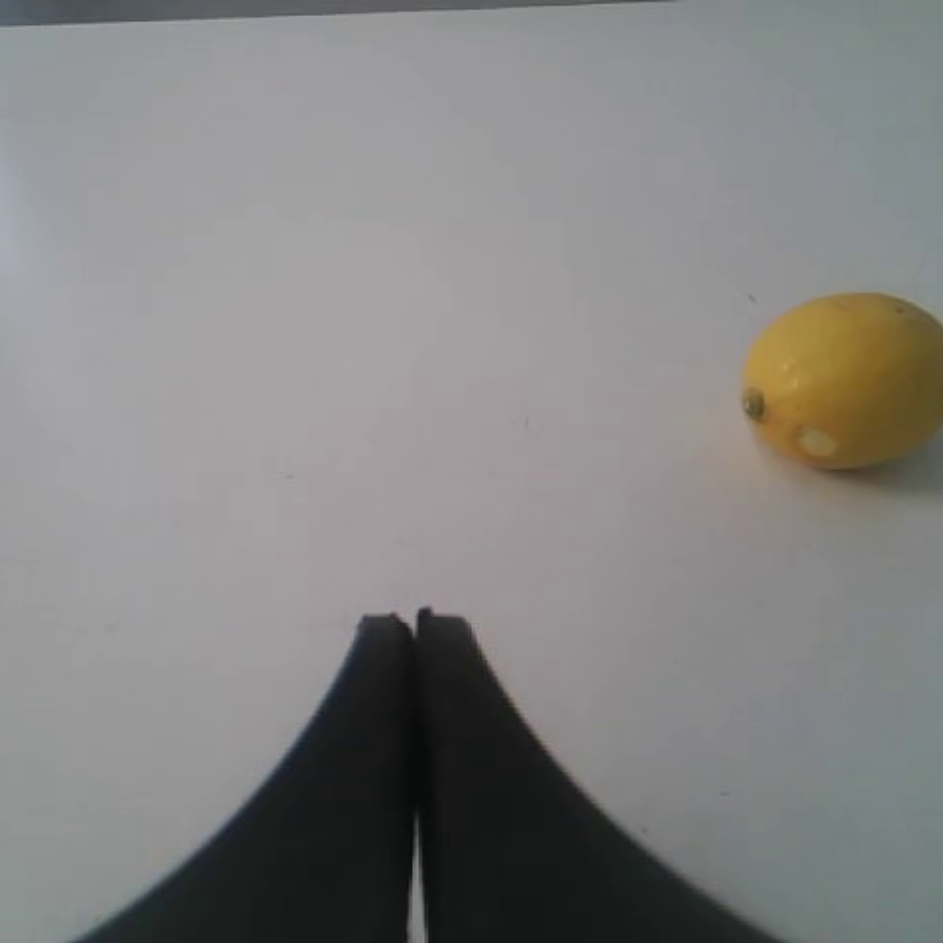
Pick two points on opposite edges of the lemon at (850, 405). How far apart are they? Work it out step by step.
Physical span ≈ 5.3 cm
Edges: (850, 295), (850, 466)
Apparent span = 466 − 295 = 171 px
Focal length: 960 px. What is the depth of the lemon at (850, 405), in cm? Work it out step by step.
Depth = focal length × physical span ÷ apparent span = 960 × 5.3 ÷ 171 = 29.8 cm
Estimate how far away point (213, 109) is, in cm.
56.0
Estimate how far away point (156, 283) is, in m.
0.420
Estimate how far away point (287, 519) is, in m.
0.312
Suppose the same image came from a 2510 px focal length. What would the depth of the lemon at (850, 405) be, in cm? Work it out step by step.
Depth = focal length × physical span ÷ apparent span = 2510 × 5.3 ÷ 171 = 77.8 cm
